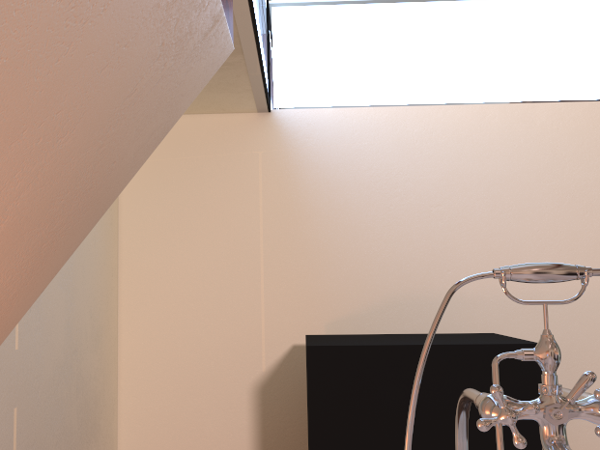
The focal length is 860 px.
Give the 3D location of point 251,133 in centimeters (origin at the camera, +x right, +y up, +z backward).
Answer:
(-25, 48, -446)

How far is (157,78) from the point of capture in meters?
1.65

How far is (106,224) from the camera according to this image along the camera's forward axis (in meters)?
4.14

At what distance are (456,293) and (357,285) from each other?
50 cm

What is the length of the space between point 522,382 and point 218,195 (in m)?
1.86

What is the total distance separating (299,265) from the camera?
4.39m

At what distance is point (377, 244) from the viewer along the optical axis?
4.40 m

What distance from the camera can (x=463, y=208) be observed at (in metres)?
4.42

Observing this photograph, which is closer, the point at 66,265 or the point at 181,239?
the point at 66,265

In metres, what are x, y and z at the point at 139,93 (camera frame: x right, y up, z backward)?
(-0.31, 0.25, -1.61)

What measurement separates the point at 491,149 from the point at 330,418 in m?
1.86

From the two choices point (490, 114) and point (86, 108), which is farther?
point (490, 114)

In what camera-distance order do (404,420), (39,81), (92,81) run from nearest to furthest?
(39,81), (92,81), (404,420)

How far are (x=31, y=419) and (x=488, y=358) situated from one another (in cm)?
167

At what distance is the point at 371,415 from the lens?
128 inches

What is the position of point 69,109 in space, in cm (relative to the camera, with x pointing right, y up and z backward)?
(-37, 19, -135)

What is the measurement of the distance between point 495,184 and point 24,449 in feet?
8.72

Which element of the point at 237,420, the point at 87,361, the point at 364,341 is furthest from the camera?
the point at 237,420

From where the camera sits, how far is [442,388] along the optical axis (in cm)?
324

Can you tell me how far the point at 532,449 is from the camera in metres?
3.23

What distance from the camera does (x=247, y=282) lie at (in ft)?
14.4

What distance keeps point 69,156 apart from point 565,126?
3.47m

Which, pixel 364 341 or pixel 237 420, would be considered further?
pixel 237 420
